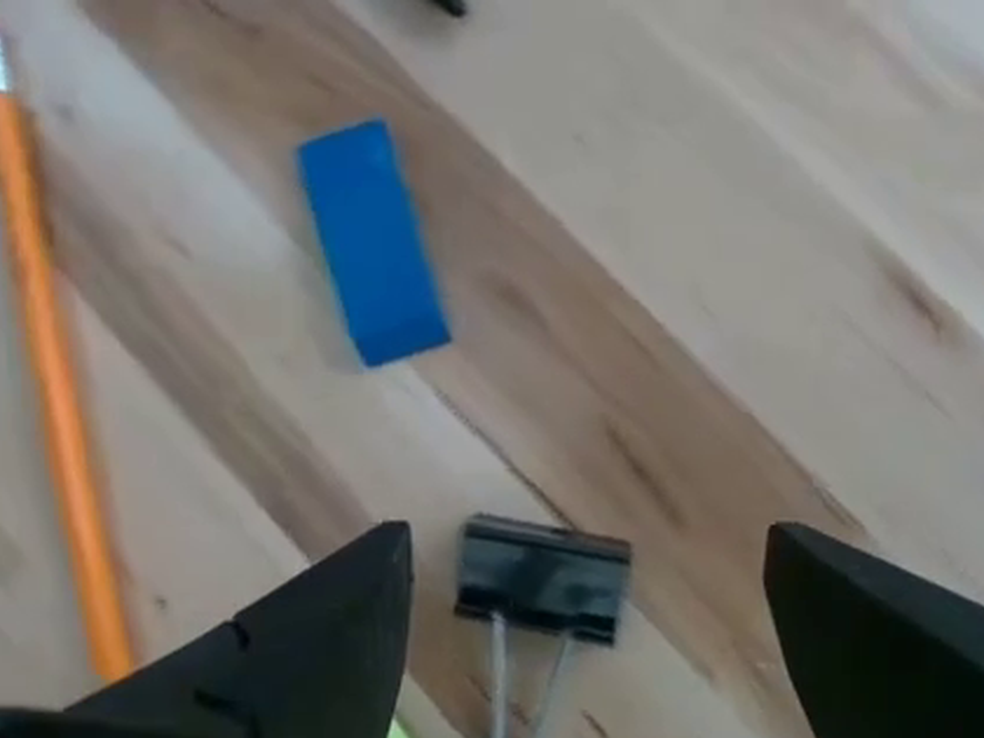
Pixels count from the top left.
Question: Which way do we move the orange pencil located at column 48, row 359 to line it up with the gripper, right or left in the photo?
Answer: right

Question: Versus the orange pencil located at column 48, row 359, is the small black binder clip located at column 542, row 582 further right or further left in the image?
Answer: right

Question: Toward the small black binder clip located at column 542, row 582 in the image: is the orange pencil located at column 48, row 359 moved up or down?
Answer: down

